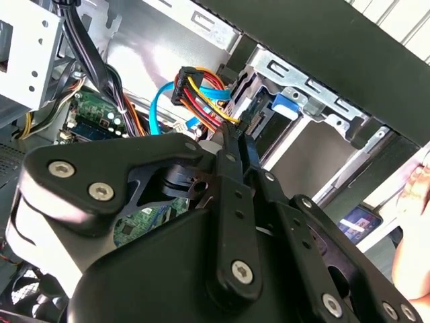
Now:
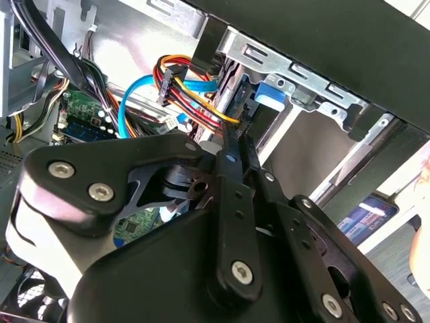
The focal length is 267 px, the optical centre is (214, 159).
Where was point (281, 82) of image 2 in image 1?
[296, 94]
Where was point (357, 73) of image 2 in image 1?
[362, 90]
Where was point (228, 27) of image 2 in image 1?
[257, 44]
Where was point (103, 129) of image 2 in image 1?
[111, 130]
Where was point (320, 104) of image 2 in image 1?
[326, 116]
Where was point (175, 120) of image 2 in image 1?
[183, 125]
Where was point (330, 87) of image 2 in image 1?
[338, 101]
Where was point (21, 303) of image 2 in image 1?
[14, 302]
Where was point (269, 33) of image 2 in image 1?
[292, 52]
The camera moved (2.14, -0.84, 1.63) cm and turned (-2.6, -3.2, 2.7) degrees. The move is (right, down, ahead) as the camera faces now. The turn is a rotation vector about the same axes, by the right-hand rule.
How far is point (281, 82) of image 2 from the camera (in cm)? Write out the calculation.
In image 1: (296, 94)
Lens distortion: small
With the camera's turn undone = (296, 94) rotated by (2.6, 3.2, -2.7) degrees = (310, 75)
Disparity in x = 310 - 281 = 29 px
Pixels from centre = 310 - 214 = 96 px
Depth = (focal length · move right - pixels from centre · move ahead) / disparity = (267 · 2.14 - 96 · 1.63) / 29 = (571.38 - 156.48) / 29 = 414.9 / 29 = 14.3 cm
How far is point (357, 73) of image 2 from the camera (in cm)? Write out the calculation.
In image 1: (362, 90)
Lens distortion: small
With the camera's turn undone = (362, 90) rotated by (2.6, 3.2, -2.7) degrees = (380, 67)
Disparity in x = 380 - 357 = 23 px
Pixels from centre = 380 - 214 = 166 px
Depth = (focal length · move right - pixels from centre · move ahead) / disparity = (267 · 2.14 - 166 · 1.63) / 23 = (571.38 - 270.58) / 23 = 300.8 / 23 = 13.1 cm
